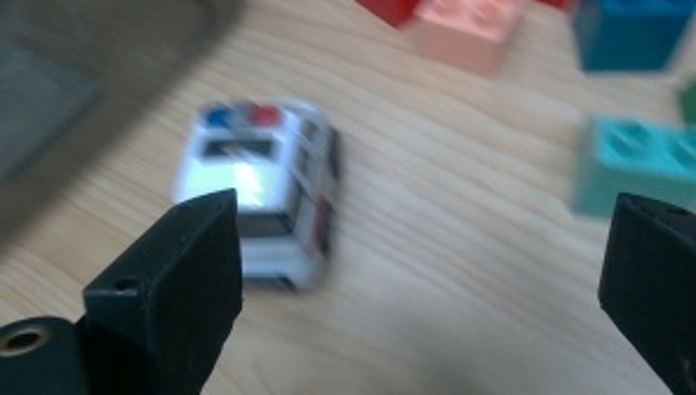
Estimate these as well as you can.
z offset the spot at pixel (532, 19) from the spot at pixel (450, 302) (mm): 60
the spot at pixel (111, 318) distance from lens (mm): 65
depth to the spot at pixel (121, 306) (mm): 64
nearer item, the spot at pixel (614, 50) vs the spot at pixel (367, 27): spot at pixel (614, 50)
camera depth of the spot at pixel (612, 158) (mm): 134
